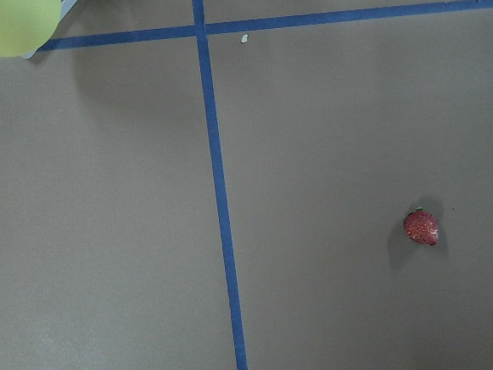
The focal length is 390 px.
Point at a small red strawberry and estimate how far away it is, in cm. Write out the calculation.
Position in the image: (421, 227)
Edges: (406, 218), (438, 235)
Size in the image = sqrt((438 - 406)^2 + (235 - 218)^2) = 36 px
Actual size ≈ 3.1 cm
Distance from the camera = focal length * actual size / size in the image = 390 * 3.1 / 36 = 33.6 cm
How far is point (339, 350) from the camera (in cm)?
38.6
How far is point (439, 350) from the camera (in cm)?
39.3
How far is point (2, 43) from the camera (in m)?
0.259
